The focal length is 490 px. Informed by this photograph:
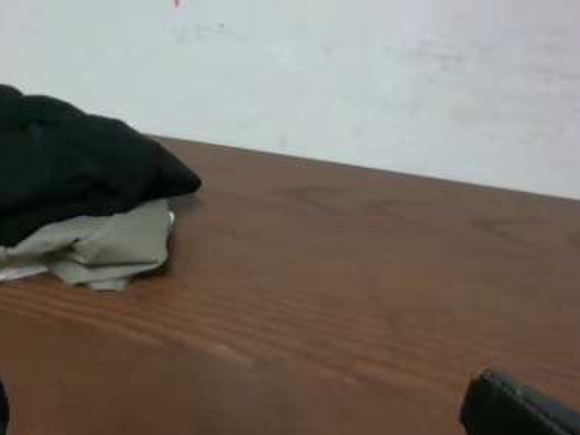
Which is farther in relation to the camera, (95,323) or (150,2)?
(150,2)

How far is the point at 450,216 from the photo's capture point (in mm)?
542

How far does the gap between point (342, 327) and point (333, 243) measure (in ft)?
0.364

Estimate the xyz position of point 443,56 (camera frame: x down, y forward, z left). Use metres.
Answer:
(-0.176, 0.558, -0.166)

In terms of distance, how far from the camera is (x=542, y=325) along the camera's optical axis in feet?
1.321

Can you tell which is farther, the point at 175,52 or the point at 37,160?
the point at 175,52

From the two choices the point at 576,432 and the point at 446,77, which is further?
the point at 446,77

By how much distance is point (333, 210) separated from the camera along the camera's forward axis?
0.518 meters

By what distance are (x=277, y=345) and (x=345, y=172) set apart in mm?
311

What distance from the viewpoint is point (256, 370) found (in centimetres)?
31.8

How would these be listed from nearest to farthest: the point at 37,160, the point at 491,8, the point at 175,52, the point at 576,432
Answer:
the point at 576,432 → the point at 37,160 → the point at 491,8 → the point at 175,52

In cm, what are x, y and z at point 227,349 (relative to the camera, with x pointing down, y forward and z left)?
(9.0, 32.9, 4.3)

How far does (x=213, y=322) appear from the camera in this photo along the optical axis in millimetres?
349

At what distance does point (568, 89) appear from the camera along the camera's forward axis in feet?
1.850

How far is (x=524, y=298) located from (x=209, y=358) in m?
0.274

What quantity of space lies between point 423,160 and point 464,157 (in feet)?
0.153

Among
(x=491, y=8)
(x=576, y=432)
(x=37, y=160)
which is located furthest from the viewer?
(x=491, y=8)

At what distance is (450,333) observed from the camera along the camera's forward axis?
1.242 ft

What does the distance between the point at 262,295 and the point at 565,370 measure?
0.221 metres

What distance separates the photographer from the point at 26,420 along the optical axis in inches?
10.17

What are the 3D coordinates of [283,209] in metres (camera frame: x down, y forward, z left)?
(-0.008, 0.507, 0.009)

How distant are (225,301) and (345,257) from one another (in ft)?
0.412

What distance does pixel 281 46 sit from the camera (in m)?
0.566
